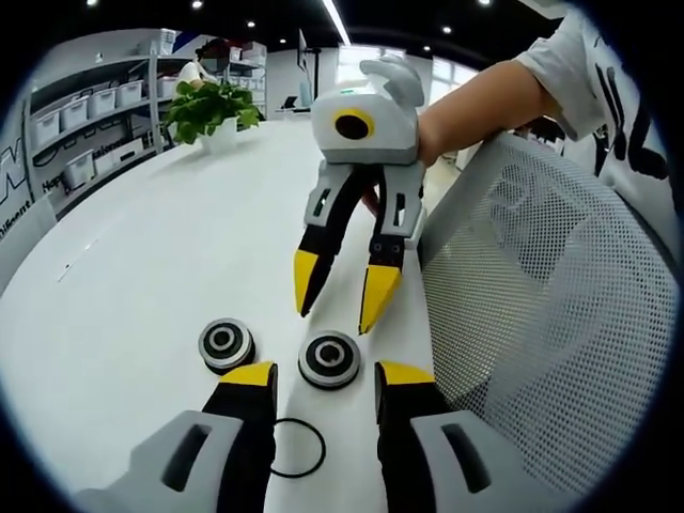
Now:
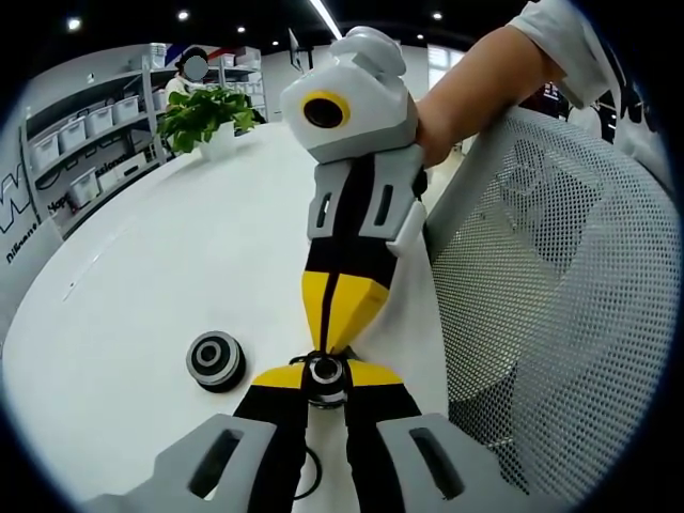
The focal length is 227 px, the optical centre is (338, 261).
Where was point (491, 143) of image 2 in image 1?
[483, 164]
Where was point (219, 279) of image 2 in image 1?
[225, 271]
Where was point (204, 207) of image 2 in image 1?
[207, 200]
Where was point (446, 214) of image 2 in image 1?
[437, 225]
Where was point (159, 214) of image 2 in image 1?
[160, 202]
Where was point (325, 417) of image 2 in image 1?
[328, 400]
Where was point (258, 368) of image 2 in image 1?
[263, 356]
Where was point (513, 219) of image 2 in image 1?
[500, 235]
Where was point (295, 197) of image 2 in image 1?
[297, 198]
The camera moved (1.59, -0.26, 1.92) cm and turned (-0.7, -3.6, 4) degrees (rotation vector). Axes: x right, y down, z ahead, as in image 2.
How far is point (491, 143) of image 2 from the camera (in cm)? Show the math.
In image 1: (483, 164)
Lens distortion: too large to triangulate
Depth ≈ 17.6 cm
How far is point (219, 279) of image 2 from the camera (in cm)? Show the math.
In image 1: (225, 271)
Lens distortion: too large to triangulate
Depth ≈ 20.3 cm
